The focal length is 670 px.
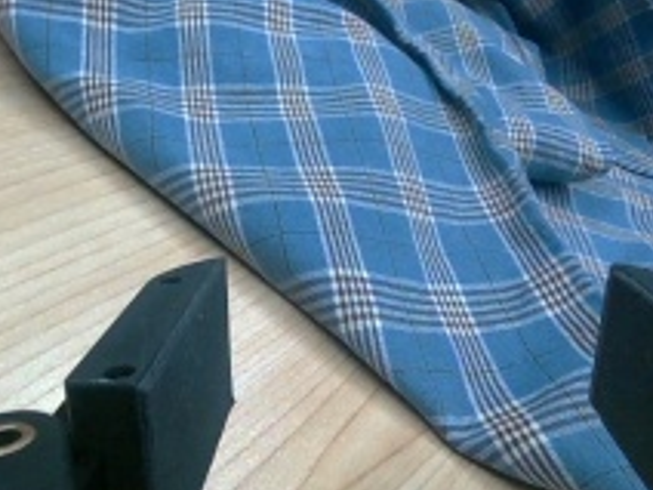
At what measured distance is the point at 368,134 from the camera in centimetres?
23.0

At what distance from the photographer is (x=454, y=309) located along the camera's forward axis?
7.70 inches

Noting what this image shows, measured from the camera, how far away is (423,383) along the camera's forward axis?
17.0cm

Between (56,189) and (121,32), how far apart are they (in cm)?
7.0

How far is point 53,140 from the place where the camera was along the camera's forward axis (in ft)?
0.743

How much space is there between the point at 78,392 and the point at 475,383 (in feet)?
0.416

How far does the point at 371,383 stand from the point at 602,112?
0.889ft

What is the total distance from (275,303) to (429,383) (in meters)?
0.049

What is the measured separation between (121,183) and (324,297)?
8.0 centimetres

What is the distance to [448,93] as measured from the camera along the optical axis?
0.265 m

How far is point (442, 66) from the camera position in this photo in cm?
28.2

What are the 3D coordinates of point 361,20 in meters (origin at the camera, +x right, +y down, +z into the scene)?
(0.015, -0.094, 0.286)

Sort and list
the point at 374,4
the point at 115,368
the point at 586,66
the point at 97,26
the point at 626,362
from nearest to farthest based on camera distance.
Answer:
the point at 115,368 → the point at 626,362 → the point at 97,26 → the point at 374,4 → the point at 586,66

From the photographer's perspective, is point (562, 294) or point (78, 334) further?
point (562, 294)

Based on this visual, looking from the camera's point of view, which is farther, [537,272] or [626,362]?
[537,272]

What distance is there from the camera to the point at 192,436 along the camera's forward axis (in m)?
0.084

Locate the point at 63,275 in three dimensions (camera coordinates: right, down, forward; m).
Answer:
(-0.068, 0.008, 0.177)

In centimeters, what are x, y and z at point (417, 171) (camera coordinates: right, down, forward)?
(3.1, -2.5, 23.0)

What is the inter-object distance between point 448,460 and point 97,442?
0.358 feet

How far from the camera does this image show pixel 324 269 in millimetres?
186

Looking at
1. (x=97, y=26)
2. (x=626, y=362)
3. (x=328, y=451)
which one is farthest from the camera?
(x=97, y=26)

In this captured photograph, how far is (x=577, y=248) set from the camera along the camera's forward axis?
26.2cm

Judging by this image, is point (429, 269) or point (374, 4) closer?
point (429, 269)
